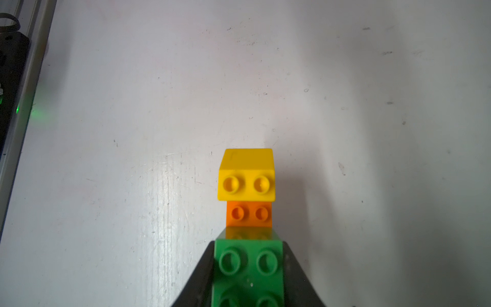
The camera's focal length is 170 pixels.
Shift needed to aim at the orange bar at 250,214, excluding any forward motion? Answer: right by 2 mm, up by 14 mm
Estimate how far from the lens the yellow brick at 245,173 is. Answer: approx. 94 mm
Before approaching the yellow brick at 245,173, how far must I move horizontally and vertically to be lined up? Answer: left by 1 mm, up by 36 mm
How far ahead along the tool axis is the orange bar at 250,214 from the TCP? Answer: approx. 10 mm
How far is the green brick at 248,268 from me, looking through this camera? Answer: approx. 76 mm
